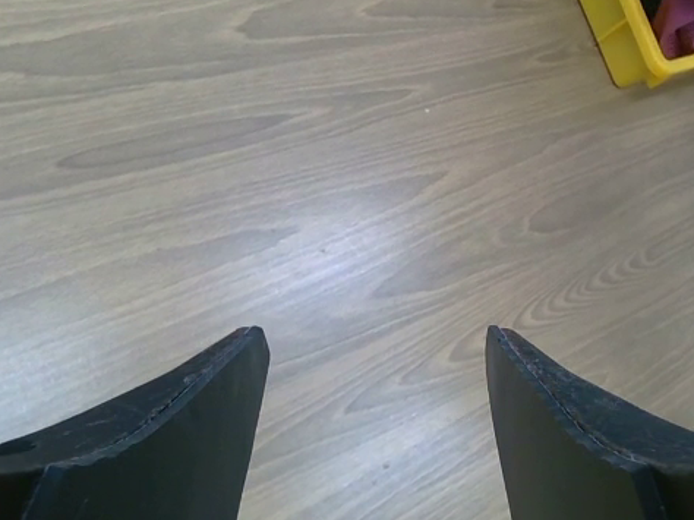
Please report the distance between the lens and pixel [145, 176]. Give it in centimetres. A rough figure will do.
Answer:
38 cm
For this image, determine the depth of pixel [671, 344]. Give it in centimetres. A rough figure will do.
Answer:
51 cm
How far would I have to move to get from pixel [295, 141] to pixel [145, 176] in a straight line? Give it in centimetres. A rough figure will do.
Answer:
11 cm
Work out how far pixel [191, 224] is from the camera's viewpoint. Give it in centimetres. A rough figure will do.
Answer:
38 cm
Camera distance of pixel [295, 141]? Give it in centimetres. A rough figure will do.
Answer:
42 cm
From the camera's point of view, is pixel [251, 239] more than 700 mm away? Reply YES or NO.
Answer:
NO
